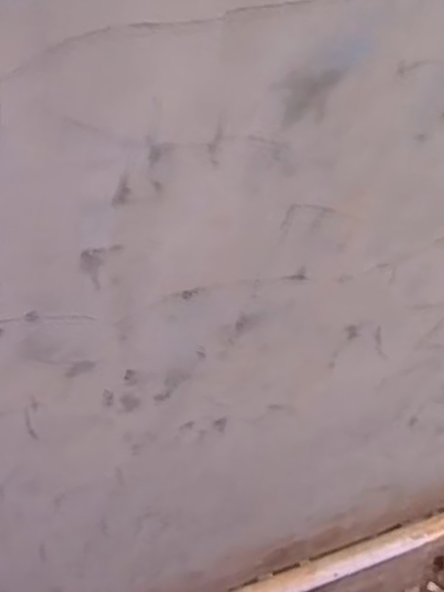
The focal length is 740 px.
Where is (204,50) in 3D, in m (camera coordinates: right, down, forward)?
(-0.008, -0.105, 0.320)

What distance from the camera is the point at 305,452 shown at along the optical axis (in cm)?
82.8

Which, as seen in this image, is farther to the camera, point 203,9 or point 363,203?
point 363,203

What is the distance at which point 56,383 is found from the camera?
49.6 centimetres

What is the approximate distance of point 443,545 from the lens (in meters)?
1.360

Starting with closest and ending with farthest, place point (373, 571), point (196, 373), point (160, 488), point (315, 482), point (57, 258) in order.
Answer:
point (57, 258)
point (196, 373)
point (160, 488)
point (315, 482)
point (373, 571)

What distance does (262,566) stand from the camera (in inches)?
49.52

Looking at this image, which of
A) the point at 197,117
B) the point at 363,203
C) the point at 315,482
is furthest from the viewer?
the point at 315,482

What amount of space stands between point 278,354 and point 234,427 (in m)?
0.121

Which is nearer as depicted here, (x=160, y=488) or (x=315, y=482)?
(x=160, y=488)

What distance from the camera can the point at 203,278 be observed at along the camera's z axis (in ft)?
1.516

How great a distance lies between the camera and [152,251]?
419 millimetres

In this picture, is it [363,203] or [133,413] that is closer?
[363,203]

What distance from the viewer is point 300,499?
1001 mm

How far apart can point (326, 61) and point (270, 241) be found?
128 millimetres

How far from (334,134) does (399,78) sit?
0.136 ft

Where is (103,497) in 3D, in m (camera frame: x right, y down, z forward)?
(-0.117, 0.199, 0.713)

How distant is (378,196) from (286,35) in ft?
0.517

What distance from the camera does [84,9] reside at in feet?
0.908

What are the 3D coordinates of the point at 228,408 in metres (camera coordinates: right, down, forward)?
(0.005, 0.099, 0.650)

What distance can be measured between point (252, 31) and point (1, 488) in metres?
0.443

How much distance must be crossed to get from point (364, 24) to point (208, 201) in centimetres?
11.7

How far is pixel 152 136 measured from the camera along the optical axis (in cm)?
34.9
